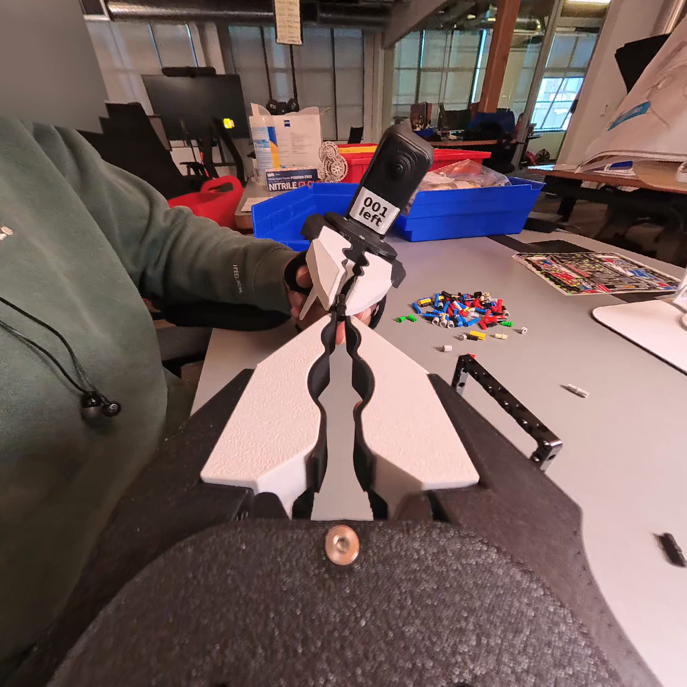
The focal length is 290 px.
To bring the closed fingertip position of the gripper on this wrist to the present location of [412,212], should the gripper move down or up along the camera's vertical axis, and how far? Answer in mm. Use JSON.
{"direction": "up", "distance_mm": 252}

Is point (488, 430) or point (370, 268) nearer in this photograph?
point (488, 430)

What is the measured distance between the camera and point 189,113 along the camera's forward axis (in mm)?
4889

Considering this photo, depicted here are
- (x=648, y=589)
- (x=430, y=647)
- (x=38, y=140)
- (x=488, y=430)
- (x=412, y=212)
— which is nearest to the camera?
(x=430, y=647)

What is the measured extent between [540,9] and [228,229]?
6768 millimetres

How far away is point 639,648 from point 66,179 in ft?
1.740

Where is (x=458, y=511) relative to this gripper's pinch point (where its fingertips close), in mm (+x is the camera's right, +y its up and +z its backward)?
(23, -48, 94)

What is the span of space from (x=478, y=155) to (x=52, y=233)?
3.087 ft

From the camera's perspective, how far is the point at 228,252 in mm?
363

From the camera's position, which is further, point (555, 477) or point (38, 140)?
point (38, 140)

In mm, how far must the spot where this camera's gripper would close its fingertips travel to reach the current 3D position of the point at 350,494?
126

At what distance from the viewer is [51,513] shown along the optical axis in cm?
16.7

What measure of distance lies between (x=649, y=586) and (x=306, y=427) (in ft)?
0.711

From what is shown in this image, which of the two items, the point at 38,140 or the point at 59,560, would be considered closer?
the point at 59,560

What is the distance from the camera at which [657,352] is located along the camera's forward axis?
0.303 meters

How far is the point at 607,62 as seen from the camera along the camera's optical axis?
3.520m

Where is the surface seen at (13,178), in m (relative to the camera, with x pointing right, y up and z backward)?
(-0.249, 0.124, -0.217)

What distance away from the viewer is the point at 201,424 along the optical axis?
7.6 centimetres

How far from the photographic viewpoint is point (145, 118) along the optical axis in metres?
1.052

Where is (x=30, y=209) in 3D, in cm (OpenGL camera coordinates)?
(-23.8, 10.2, -22.0)

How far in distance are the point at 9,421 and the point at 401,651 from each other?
225 millimetres

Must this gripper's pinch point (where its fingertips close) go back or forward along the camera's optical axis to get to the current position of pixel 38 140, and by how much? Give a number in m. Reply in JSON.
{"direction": "forward", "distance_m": 0.111}

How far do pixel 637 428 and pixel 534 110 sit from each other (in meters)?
6.507

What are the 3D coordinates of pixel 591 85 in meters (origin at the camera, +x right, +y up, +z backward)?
(3.172, 3.300, -3.684)

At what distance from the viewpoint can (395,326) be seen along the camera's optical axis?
36.4 centimetres

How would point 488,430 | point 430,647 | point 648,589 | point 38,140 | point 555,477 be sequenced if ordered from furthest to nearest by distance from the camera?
point 38,140, point 555,477, point 648,589, point 488,430, point 430,647

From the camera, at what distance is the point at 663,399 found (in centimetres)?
25.6
